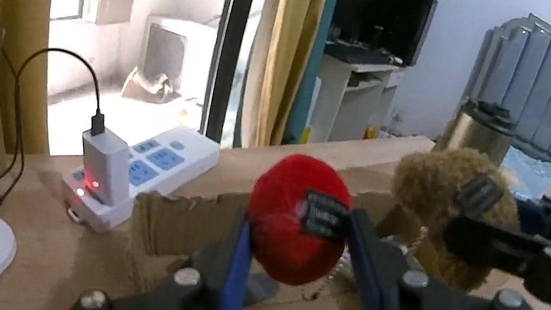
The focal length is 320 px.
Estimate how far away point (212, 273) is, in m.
0.082
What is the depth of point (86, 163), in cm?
23.8
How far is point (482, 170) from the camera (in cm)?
13.9
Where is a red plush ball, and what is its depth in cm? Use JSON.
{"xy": [295, 224], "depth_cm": 10.6}
